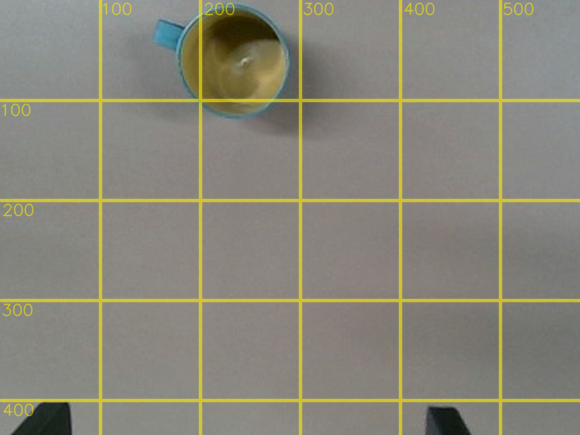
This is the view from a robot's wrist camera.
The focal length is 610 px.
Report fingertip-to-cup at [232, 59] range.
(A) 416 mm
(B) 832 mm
A
